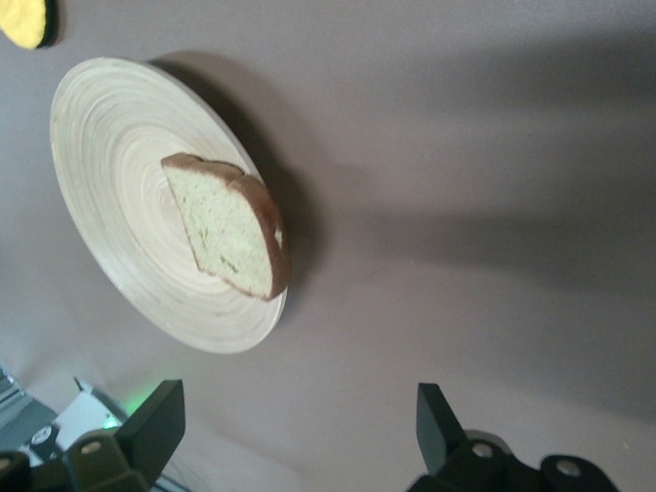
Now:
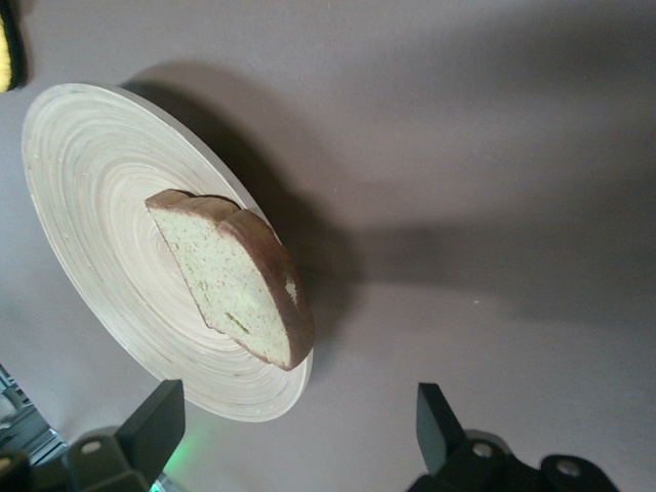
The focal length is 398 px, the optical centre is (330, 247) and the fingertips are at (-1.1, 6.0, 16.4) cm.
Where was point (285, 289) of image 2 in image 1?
[274, 236]
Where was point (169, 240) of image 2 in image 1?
[178, 194]
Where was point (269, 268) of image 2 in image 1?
[264, 218]
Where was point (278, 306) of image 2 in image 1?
[267, 248]
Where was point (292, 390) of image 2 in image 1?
[267, 322]
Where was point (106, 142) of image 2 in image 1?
[131, 108]
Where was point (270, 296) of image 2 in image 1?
[262, 240]
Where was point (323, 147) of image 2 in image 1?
[312, 134]
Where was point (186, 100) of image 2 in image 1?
[205, 83]
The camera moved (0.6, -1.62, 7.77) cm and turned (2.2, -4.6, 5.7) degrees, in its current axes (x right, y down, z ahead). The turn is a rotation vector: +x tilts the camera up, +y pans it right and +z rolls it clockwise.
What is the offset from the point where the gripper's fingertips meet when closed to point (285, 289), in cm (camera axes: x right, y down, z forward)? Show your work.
In image 1: (274, 236)
Lens distortion: small
With the camera's turn undone = (274, 236) rotated by (-2.2, 4.6, -5.7) degrees = (306, 255)
Parallax in y = 255 - 289 = -34 px
Pixels from centre = 255 - 247 = 8 px
Depth = (focal length * move down - pixels from centre * move ahead) / parallax = (398 * (-1.62) - 8 * 7.77) / (-34) = (-644.76 - 62.16) / (-34) = -706.92 / (-34) = 20.8 cm
Right of the camera = (x - centre x) * depth / focal length = (285 - 330) * 20.8 / 398 = -2.4 cm
Down from the camera = (y - centre y) * depth / focal length = (289 - 247) * 20.8 / 398 = 2.2 cm
Offset = (right, down, depth) - fingertips = (-2.4, 2.2, 20.8) - (-1.1, 6.0, 16.4) = (-1.3, -3.8, 4.4) cm
Would the fingertips close on that exact spot? no
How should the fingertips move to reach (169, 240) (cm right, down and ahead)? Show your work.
In image 1: (178, 194)
Lens distortion: small
With the camera's turn undone = (178, 194) rotated by (-2.2, 4.6, -5.7) degrees = (210, 224)
Parallax in x = 210 - 169 = 41 px
Pixels from centre = 210 - 330 = -120 px
Depth = (focal length * move right - pixels from centre * move ahead) / parallax = (398 * 0.6 - (-120) * 7.77) / 41 = (238.8 - (-932.4)) / 41 = 1171.2 / 41 = 28.6 cm
Right of the camera = (x - centre x) * depth / focal length = (169 - 330) * 28.6 / 398 = -11.6 cm
Down from the camera = (y - centre y) * depth / focal length = (240 - 247) * 28.6 / 398 = -0.5 cm
Offset = (right, down, depth) - fingertips = (-11.6, -0.5, 28.6) - (-1.1, 6.0, 16.4) = (-10.5, -6.5, 12.2) cm
Would the fingertips close on that exact spot? no
